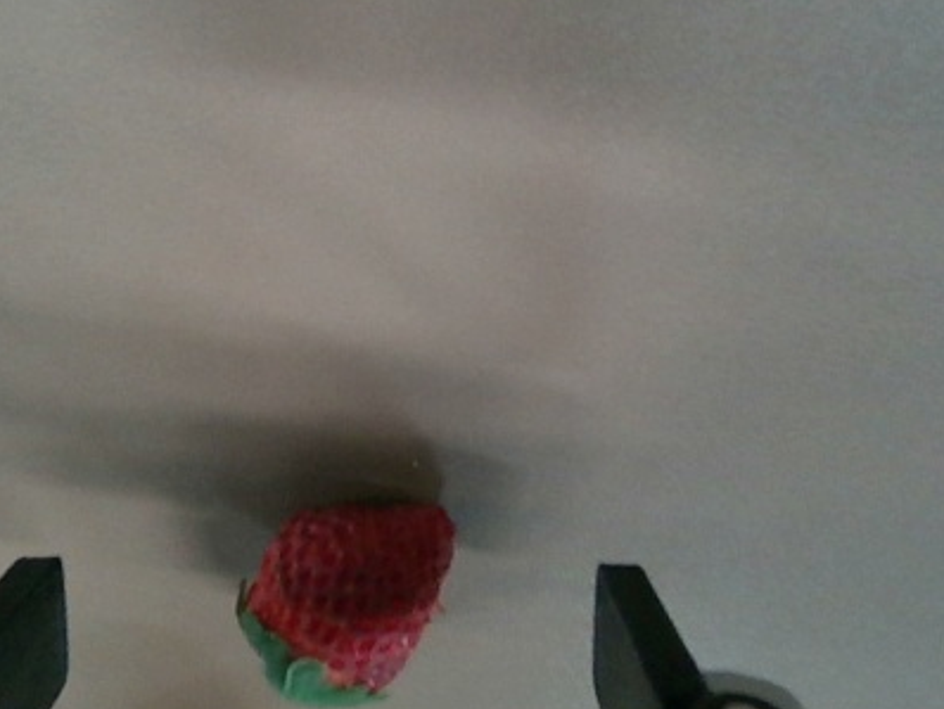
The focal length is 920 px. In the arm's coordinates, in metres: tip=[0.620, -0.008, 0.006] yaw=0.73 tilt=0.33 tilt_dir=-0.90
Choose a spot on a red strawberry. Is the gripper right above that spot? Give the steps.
Red strawberry: at (337, 605)
Where the gripper would land: (339, 581)
Error right in the picture ≈ 0.000 m
Error up in the picture ≈ 0.008 m, ignoring height (the point only appears below the landing spot because of the viewpoint)
Picture right, in the arm's axes = (cos(yaw), sin(yaw)) = (cos(0.73), sin(0.73)) = (0.745, 0.667)
Picture up, in the arm's axes = (-sin(yaw), cos(yaw)) = (-0.667, 0.745)
Move = error right × picture right + error up × picture up = 0.000 × (0.745, 0.667) + 0.008 × (-0.667, 0.745) = (-0.005, 0.006) m
New position = tip + move = (0.620, -0.008) + (-0.005, 0.006) = (0.615, -0.002) m
Distance to move = √((-0.005)² + 0.006²) = 0.008 m
Lined up (within 0.02 m)? 0.008 < 0.02, so yes
